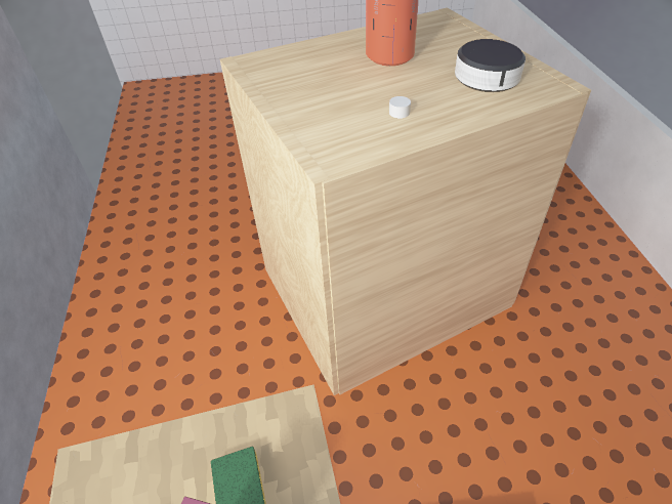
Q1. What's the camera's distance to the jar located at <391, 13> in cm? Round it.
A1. roughly 60cm

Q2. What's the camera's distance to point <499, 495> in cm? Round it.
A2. roughly 70cm

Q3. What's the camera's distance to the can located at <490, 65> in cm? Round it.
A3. roughly 58cm

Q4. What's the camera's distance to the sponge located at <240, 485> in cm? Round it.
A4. roughly 70cm

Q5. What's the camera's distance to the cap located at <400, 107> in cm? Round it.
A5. roughly 55cm

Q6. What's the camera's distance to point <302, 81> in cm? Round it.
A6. roughly 63cm

